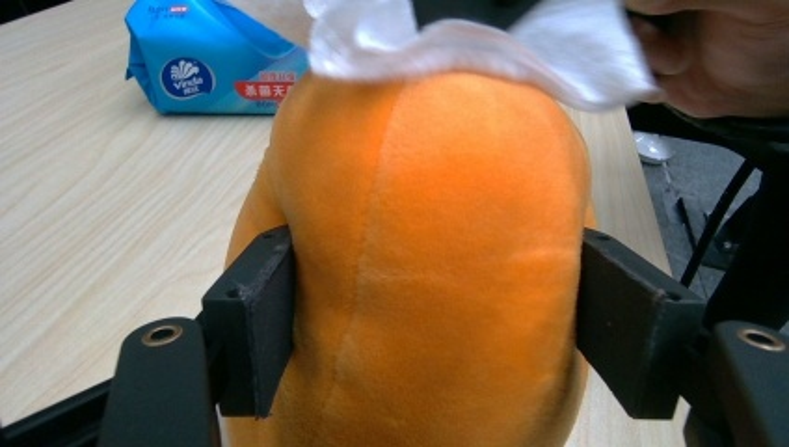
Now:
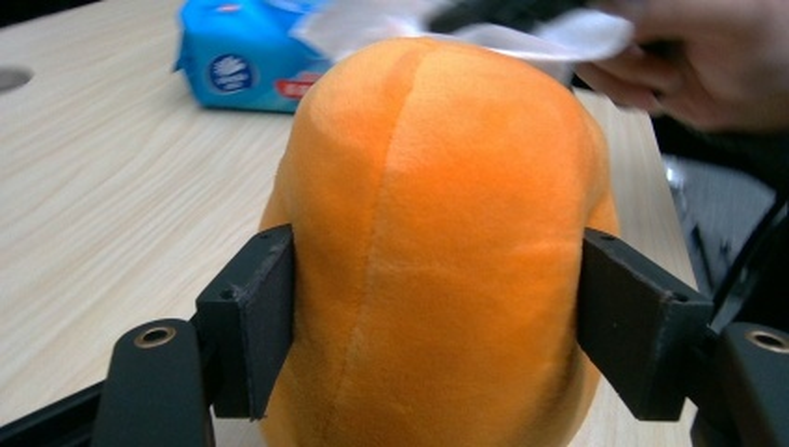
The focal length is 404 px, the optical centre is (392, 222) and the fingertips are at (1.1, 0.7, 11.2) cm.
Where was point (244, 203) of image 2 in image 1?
[206, 214]
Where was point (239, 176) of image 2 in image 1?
[200, 184]
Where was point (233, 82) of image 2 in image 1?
[190, 87]
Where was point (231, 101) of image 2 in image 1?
[190, 106]
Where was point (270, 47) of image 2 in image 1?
[225, 48]
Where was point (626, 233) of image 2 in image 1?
[600, 220]
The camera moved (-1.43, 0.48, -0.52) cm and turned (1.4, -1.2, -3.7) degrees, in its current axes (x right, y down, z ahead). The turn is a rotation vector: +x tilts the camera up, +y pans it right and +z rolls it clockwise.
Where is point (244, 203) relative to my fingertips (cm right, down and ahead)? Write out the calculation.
In image 1: (206, 214)
Lens distortion: small
Without the rotation = (206, 214) rotated by (-1.4, 1.2, 3.7) degrees = (217, 212)
Shift in x = 217 - 244 = -27 px
Pixels from centre = 217 - 392 = -175 px
Depth = (focal length * move right - pixels from centre * move ahead) / shift = (404 * (-1.43) - (-175) * (-0.52)) / (-27) = (-577.72 - 91) / (-27) = -668.72 / (-27) = 24.8 cm
Right of the camera = (x - centre x) * depth / focal length = (244 - 392) * 24.8 / 404 = -9.1 cm
Down from the camera = (y - centre y) * depth / focal length = (203 - 222) * 24.8 / 404 = -1.2 cm
From the fingertips = (right, down, depth) - fingertips = (-9.1, -1.2, 24.8) - (1.1, 0.7, 11.2) = (-10.2, -1.9, 13.6) cm
Between the fingers? no
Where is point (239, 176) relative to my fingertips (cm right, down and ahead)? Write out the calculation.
In image 1: (200, 184)
Lens distortion: small
Without the rotation = (200, 184) rotated by (-1.4, 1.2, 3.7) degrees = (213, 182)
Shift in x = 213 - 239 = -26 px
Pixels from centre = 213 - 392 = -179 px
Depth = (focal length * move right - pixels from centre * move ahead) / shift = (404 * (-1.43) - (-179) * (-0.52)) / (-26) = (-577.72 - 93.08) / (-26) = -670.8 / (-26) = 25.8 cm
Right of the camera = (x - centre x) * depth / focal length = (239 - 392) * 25.8 / 404 = -9.8 cm
Down from the camera = (y - centre y) * depth / focal length = (176 - 222) * 25.8 / 404 = -2.9 cm
From the fingertips = (right, down, depth) - fingertips = (-9.8, -2.9, 25.8) - (1.1, 0.7, 11.2) = (-10.9, -3.6, 14.6) cm
Between the fingers? no
